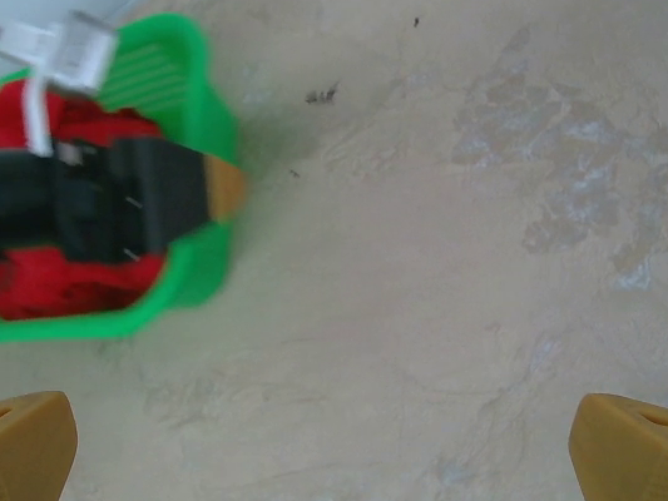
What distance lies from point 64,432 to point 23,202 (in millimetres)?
194

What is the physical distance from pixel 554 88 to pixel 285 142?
0.713 feet

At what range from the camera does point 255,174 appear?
0.439m

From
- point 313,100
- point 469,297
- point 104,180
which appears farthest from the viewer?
point 313,100

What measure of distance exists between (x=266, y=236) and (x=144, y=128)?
0.421 ft

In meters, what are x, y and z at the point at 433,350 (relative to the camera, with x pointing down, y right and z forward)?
(0.067, 0.067, 0.337)

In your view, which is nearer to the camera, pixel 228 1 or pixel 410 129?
pixel 410 129

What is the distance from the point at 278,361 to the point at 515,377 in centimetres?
17.1

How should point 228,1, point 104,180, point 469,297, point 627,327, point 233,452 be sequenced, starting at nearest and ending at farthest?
point 104,180
point 627,327
point 469,297
point 233,452
point 228,1

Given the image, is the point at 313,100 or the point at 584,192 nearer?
the point at 584,192

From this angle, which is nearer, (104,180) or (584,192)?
(104,180)

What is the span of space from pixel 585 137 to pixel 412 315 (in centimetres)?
16.6

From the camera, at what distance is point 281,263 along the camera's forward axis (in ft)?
1.326

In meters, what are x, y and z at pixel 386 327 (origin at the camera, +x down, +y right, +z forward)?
(0.055, 0.037, 0.354)

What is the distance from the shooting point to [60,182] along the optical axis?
9.45 inches

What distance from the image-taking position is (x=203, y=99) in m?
0.366

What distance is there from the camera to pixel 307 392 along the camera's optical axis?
366mm

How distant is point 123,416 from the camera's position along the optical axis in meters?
0.431

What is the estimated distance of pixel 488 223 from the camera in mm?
343

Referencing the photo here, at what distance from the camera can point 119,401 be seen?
0.438 meters

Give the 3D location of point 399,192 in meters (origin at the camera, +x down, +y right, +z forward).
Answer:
(-0.044, 0.049, 0.377)

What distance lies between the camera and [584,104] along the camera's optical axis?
33.6 cm
